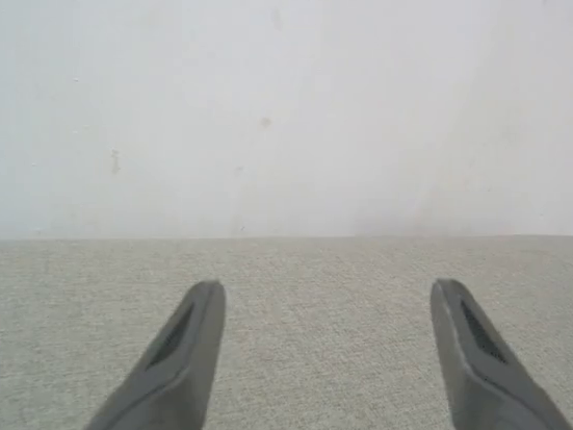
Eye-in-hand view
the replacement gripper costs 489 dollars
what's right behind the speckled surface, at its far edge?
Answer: a pale, plain wall is right behind it.
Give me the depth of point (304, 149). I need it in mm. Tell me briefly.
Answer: Roughly 493 millimeters.
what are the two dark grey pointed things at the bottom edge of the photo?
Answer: they look like the fingers of the gripper.
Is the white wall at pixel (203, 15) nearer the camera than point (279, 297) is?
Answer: No
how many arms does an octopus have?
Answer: eight arms
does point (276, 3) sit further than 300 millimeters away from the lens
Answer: Yes
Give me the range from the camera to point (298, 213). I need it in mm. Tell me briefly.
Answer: 531 millimeters from the camera.
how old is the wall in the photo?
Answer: can't tell from the photo
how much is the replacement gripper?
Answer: 489 dollars
